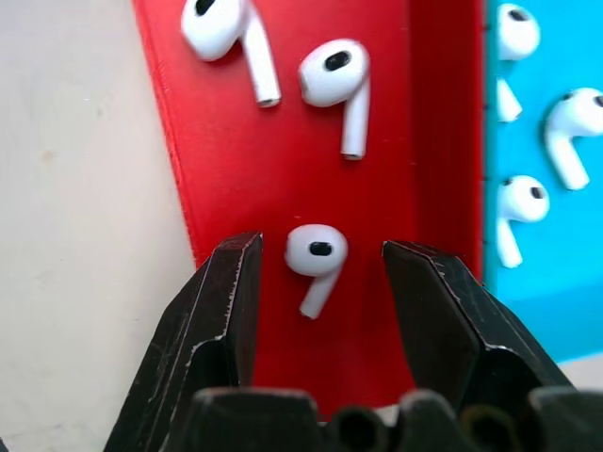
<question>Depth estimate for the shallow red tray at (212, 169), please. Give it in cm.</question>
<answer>Somewhere near 10.2 centimeters.</answer>
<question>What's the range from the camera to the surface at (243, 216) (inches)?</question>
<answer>Estimated at 4.2 inches.</answer>
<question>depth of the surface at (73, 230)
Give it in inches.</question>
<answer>I'd estimate 4.0 inches.</answer>
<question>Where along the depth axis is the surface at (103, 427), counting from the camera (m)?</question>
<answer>Depth: 0.120 meters.</answer>
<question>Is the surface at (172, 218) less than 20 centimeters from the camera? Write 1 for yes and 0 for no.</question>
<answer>1</answer>
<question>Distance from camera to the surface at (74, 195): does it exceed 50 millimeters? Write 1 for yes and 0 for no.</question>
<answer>1</answer>
